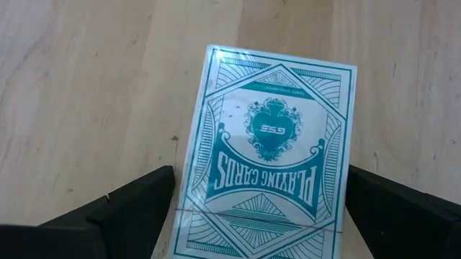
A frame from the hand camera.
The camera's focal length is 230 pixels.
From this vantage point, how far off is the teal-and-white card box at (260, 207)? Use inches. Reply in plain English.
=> Approximately 3.5 inches.
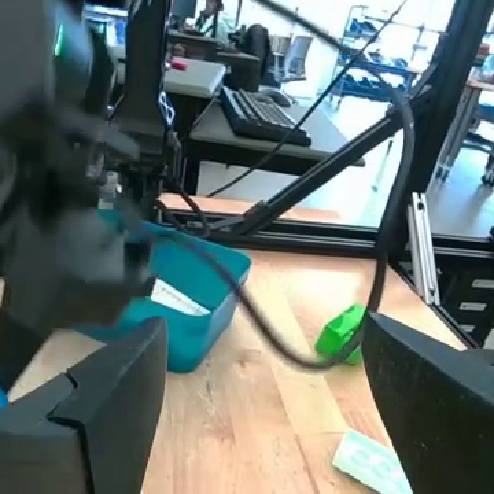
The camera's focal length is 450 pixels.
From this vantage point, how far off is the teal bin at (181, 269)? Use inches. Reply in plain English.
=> Approximately 18.2 inches.
